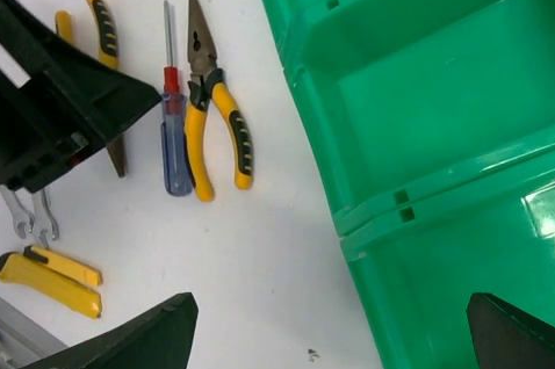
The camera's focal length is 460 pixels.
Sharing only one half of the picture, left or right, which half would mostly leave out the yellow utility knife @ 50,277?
Right.
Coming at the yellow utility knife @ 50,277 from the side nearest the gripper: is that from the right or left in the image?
Right.
